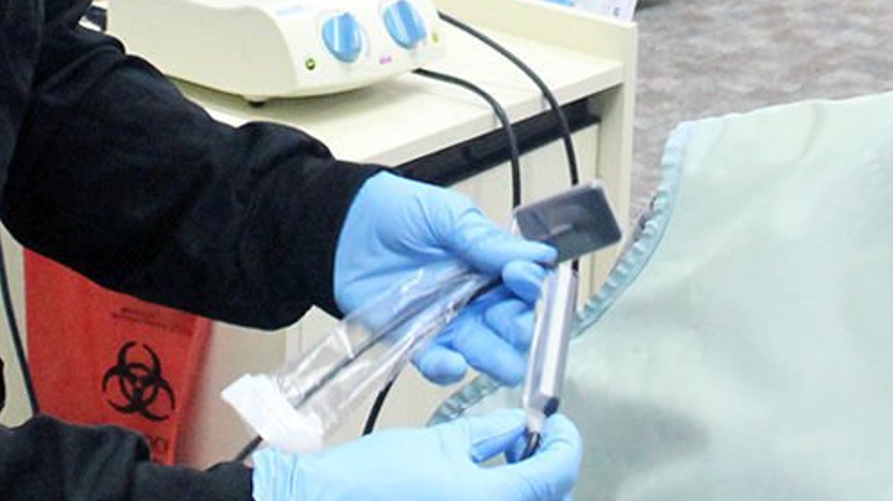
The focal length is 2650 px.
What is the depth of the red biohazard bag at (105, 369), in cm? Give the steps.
Opposite edges: (23, 315), (204, 388)
Actual size ≈ 14.6 cm
Size in pixels = √((204 - 23)² + (388 - 315)²) = 195 px
Depth = focal length · actual size / size in pixels = 2650 · 14.6 / 195 = 198.4 cm
